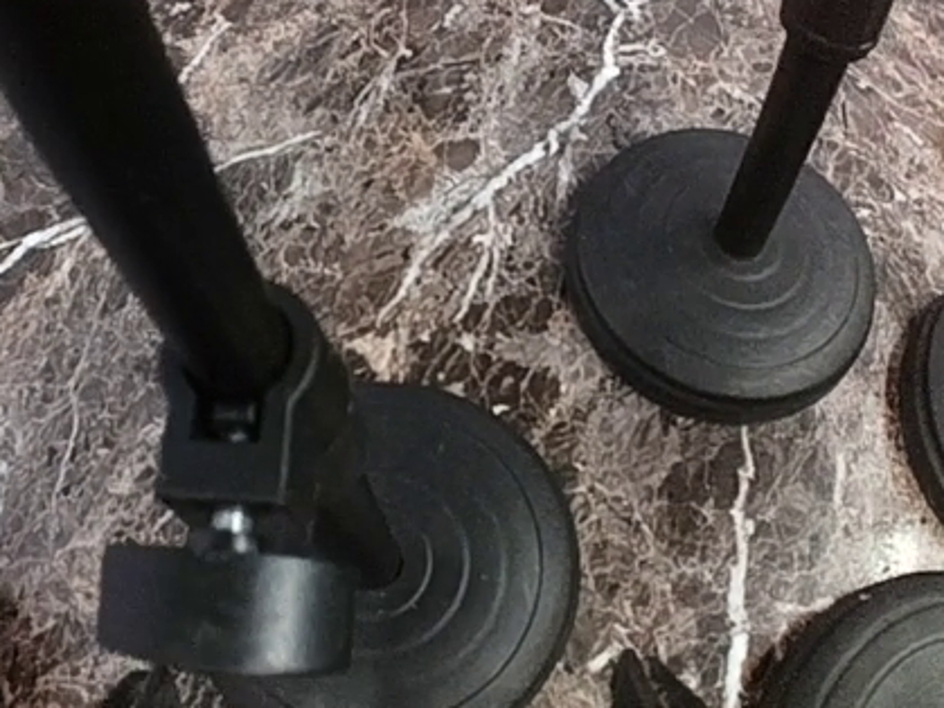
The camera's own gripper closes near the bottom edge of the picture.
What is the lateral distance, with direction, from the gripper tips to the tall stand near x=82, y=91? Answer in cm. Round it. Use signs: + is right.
-2
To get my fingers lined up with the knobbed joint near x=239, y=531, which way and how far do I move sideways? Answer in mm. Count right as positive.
-17
